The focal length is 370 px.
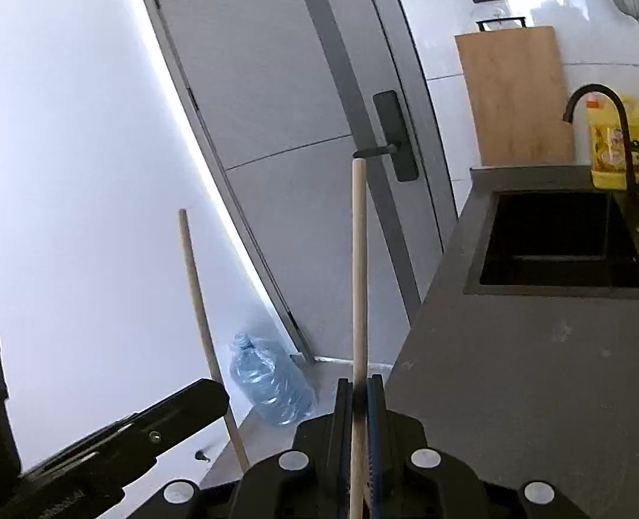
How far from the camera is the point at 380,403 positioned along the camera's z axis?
0.099 m

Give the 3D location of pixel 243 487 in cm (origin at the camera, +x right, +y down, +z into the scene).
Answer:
(-1.7, 4.8, 6.6)

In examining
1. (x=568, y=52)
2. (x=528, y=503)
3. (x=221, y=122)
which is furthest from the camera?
(x=221, y=122)

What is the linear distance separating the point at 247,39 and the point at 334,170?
1.838 feet

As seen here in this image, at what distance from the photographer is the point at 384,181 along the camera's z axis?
1.142 metres

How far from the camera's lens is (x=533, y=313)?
47.2cm

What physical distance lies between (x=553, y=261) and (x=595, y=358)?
0.548 meters

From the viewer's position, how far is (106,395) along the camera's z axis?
1089mm

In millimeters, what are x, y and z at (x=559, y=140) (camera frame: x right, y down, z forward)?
(596, -324, 754)

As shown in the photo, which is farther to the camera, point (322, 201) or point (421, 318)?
point (322, 201)

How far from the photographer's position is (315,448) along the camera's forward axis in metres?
0.083

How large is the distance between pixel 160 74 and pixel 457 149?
1180 millimetres

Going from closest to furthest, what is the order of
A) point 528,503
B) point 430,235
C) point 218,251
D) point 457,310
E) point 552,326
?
point 528,503, point 552,326, point 457,310, point 430,235, point 218,251

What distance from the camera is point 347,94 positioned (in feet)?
3.385

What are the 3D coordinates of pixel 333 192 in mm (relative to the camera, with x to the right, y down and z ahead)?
(46, -235, 1266)

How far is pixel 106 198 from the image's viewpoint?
44.72 inches

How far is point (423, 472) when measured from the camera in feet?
0.227

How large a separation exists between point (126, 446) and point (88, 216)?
1234mm

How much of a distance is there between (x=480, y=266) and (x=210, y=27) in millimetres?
1198

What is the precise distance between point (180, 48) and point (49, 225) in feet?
2.626

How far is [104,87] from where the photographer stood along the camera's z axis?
108.5cm

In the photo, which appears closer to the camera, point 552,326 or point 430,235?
point 552,326

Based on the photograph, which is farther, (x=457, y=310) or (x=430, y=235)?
(x=430, y=235)
